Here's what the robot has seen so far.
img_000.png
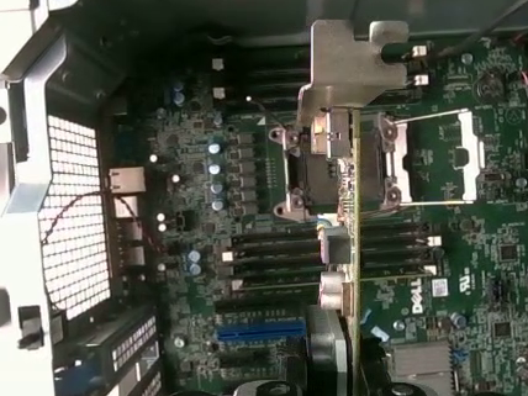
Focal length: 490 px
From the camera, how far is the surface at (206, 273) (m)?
That's 0.364 m.

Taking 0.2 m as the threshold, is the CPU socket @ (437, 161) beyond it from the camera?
yes

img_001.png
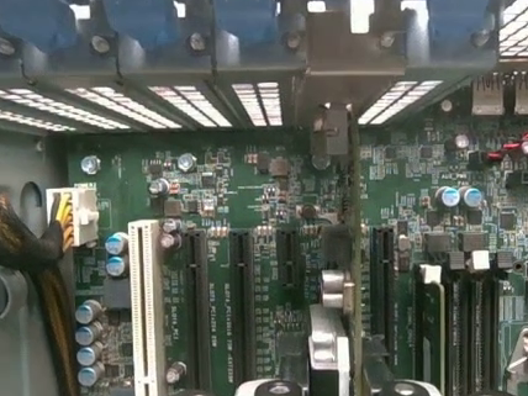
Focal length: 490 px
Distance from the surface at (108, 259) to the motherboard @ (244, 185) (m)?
~0.067 m

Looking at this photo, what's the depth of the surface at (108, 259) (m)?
The surface at (108, 259) sits about 0.214 m away.

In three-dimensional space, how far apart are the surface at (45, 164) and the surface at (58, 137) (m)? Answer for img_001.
It's about 0.014 m.

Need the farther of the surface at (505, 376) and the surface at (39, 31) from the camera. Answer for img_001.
The surface at (505, 376) is farther.

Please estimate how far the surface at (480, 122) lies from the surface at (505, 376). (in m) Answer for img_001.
Close to 0.115 m.

